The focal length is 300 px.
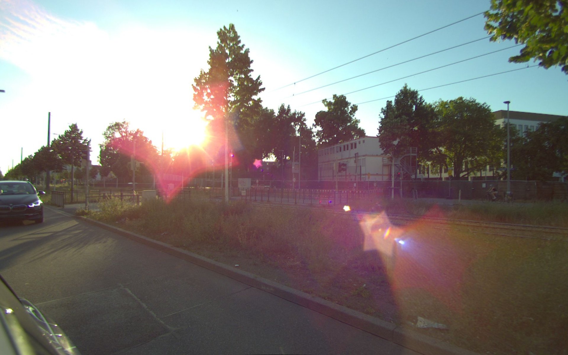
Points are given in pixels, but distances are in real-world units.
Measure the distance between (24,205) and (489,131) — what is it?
66.4 m

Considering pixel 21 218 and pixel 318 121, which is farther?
pixel 318 121

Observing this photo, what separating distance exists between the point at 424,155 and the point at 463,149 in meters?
11.9

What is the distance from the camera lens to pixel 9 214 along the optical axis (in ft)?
34.0

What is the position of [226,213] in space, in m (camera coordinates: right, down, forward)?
(-1.53, 1.04, 8.53)

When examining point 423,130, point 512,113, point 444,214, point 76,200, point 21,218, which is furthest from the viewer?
point 512,113

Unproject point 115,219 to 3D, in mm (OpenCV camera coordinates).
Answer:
(-5767, 1464, 10346)

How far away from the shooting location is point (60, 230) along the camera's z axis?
31.0 feet

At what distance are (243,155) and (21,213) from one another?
66.9 metres

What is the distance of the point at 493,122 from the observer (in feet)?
196

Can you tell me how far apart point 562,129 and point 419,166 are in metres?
35.2

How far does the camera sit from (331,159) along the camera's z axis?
54899 mm

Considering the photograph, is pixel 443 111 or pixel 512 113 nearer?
pixel 443 111

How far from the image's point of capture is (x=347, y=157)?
49.4 m

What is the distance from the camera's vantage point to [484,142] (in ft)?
176

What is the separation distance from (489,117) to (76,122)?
6605 centimetres

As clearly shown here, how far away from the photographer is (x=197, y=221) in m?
8.05

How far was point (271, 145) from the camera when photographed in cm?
5471

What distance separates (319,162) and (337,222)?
2033 inches

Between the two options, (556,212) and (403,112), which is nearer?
(556,212)

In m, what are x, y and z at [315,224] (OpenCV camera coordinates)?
(1.08, 1.42, 8.89)

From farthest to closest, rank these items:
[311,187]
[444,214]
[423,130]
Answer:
1. [423,130]
2. [311,187]
3. [444,214]

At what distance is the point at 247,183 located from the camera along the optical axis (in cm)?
4062
